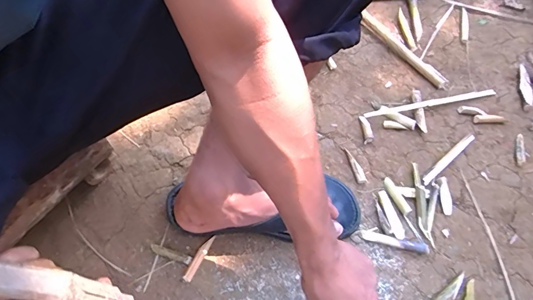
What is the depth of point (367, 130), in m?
0.649
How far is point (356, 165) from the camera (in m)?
0.612
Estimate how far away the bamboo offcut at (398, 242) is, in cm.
55.8
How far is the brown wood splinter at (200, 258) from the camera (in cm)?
54.3
